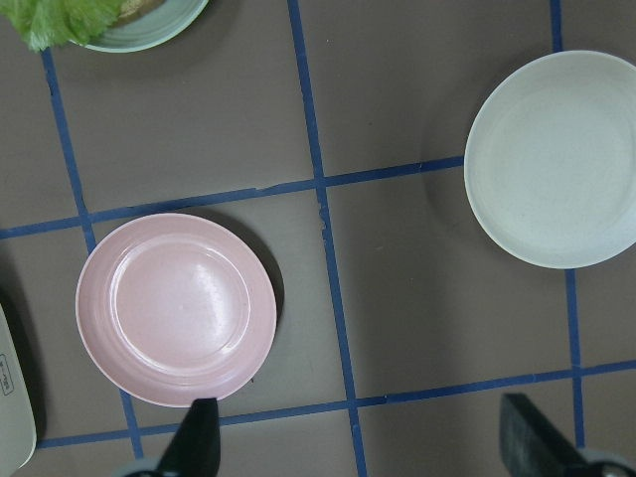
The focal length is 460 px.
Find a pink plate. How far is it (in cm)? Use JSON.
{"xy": [177, 308], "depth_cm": 48.9}
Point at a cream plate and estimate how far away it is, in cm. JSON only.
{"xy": [551, 160], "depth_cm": 45.4}
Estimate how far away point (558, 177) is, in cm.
45.6
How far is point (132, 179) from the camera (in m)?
0.469
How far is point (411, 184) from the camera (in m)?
0.465
